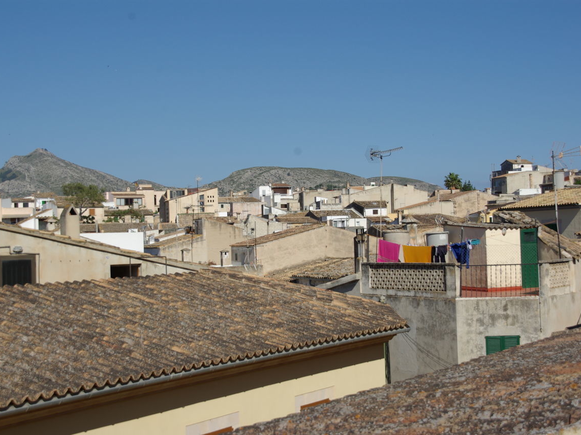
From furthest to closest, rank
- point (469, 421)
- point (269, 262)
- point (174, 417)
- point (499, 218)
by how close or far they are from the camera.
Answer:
point (269, 262) → point (499, 218) → point (174, 417) → point (469, 421)

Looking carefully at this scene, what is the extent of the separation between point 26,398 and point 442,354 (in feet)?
35.3

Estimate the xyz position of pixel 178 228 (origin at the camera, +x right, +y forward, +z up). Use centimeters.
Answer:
(-866, 5004, -87)

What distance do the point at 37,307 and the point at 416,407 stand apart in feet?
19.3

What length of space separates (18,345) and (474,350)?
10.5m

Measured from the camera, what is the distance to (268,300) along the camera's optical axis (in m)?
10.6

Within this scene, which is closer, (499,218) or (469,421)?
(469,421)

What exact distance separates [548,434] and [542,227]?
673 inches

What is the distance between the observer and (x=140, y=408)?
7509 mm

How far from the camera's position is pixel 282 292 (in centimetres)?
1121

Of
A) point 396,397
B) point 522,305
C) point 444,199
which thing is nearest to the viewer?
point 396,397

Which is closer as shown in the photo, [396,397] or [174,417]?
[396,397]

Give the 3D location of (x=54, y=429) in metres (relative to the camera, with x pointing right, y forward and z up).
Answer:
(-2.49, 6.81, -2.24)

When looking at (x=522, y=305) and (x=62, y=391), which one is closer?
(x=62, y=391)

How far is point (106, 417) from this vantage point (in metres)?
7.21

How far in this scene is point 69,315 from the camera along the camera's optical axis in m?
8.61

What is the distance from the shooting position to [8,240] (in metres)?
10.00

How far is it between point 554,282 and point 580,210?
9.87 meters

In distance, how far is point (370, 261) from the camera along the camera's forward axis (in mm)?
19859

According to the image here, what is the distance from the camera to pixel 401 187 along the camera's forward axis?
234 ft

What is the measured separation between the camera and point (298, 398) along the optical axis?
9.19 metres

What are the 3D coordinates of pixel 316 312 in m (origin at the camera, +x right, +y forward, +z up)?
(0.43, 10.46, -1.54)

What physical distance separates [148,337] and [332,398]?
301 cm
